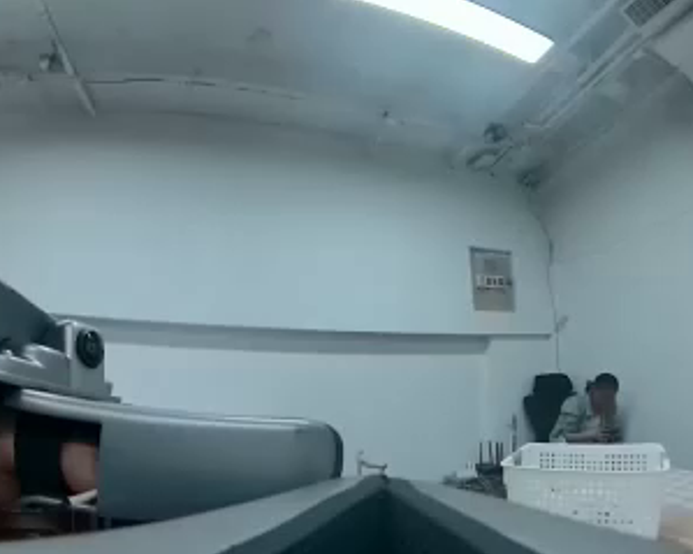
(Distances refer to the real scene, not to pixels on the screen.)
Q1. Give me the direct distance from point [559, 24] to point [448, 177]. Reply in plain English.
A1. Just about 1.38 metres.

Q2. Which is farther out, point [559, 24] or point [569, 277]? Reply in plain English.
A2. My answer is point [569, 277].

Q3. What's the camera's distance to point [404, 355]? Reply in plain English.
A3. 2.27 metres from the camera.

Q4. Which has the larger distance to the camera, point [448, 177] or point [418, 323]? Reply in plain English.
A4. Point [448, 177] is the farther one.

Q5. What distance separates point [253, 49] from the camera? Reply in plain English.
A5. About 1.99 metres.

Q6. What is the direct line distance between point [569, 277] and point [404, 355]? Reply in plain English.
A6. It comes to 1.52 metres.

